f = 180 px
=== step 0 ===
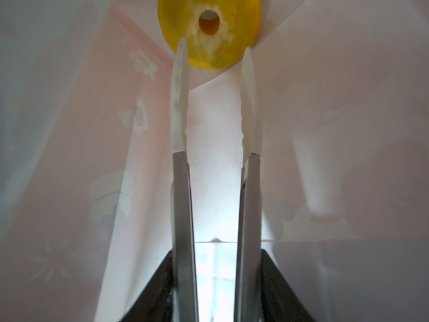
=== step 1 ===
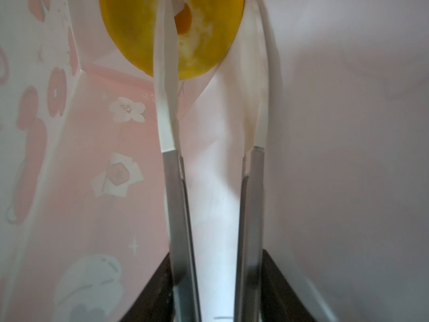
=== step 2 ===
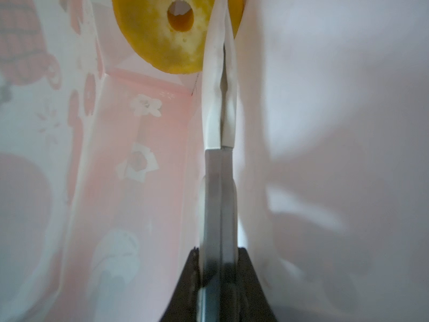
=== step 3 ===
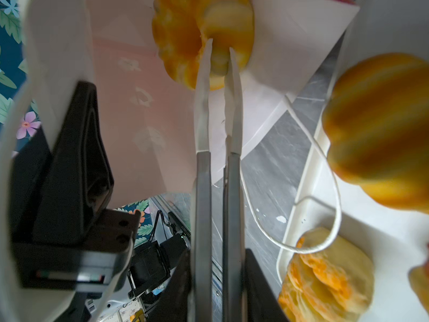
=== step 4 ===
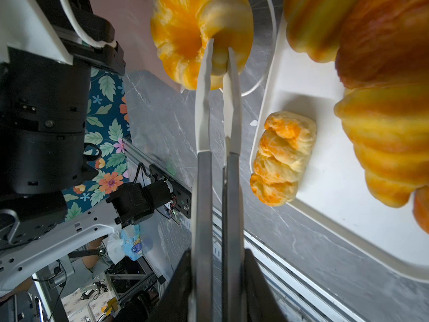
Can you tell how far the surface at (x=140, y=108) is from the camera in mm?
523mm

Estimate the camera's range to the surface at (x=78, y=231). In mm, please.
344mm

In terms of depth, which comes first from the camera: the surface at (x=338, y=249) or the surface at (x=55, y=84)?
The surface at (x=55, y=84)

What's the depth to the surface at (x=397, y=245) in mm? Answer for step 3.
134mm

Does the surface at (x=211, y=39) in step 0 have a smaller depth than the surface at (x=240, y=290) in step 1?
No

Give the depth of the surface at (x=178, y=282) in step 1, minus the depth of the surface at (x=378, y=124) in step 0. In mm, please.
-26mm

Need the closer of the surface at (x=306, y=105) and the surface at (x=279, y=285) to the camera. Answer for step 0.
The surface at (x=279, y=285)

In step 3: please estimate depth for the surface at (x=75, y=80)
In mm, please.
92mm

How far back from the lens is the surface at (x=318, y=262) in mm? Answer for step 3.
145mm

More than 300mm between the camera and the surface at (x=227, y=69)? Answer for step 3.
No

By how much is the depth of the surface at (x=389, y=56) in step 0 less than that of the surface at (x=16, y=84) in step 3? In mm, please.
329mm

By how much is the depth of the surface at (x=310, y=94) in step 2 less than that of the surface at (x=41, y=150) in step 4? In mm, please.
66mm

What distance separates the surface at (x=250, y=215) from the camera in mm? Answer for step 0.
84mm

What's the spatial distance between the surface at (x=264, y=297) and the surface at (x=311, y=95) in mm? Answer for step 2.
72mm

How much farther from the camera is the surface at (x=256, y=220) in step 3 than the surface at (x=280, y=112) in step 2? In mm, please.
163mm

